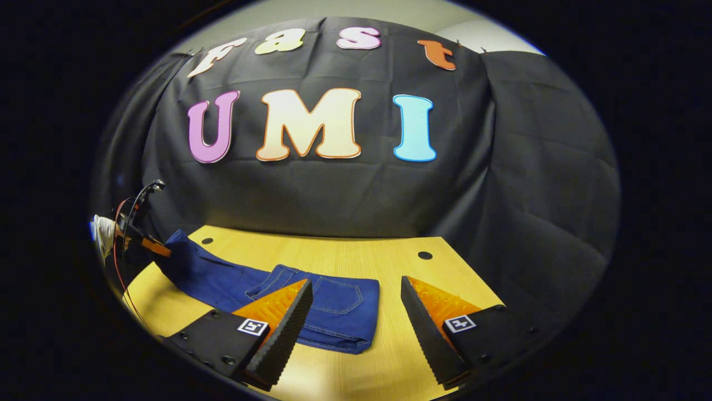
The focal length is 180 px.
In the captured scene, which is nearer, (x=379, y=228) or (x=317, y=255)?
(x=317, y=255)

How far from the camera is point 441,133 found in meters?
0.57

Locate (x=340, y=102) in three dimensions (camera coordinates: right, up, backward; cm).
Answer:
(-5.4, 38.6, -49.4)

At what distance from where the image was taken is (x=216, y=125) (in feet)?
1.39

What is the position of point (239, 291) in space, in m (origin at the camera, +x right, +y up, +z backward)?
(-0.270, -0.224, -0.298)

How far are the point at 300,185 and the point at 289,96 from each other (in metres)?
0.36

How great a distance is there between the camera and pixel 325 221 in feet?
2.04

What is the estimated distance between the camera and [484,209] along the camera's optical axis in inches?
27.85

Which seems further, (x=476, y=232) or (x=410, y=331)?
(x=476, y=232)

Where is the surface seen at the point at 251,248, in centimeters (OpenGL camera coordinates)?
(-36.5, -16.8, -52.3)

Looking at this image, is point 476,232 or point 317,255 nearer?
point 317,255

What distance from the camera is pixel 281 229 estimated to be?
2.067 feet

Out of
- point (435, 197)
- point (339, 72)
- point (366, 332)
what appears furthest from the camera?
point (435, 197)

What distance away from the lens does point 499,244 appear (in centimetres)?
62.3

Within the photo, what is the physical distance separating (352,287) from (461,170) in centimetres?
64.3

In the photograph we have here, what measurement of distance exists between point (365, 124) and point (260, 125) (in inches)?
13.89

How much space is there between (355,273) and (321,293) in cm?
13.2

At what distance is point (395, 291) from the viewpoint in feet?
1.27

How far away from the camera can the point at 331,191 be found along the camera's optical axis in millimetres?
579

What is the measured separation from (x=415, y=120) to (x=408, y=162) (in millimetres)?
182

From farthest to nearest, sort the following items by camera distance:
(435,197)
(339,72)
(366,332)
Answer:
(435,197)
(339,72)
(366,332)

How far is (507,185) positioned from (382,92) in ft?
2.26

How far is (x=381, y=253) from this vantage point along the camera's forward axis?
0.57 m
